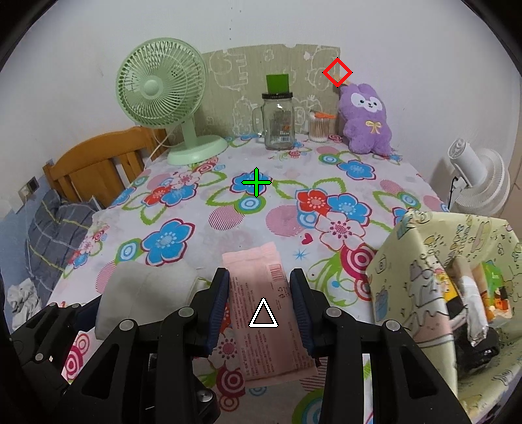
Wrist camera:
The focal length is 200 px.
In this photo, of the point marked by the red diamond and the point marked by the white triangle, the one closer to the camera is the point marked by the white triangle.
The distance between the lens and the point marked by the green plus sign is 35.8 centimeters.
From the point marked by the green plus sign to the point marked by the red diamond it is 42.5 centimeters.
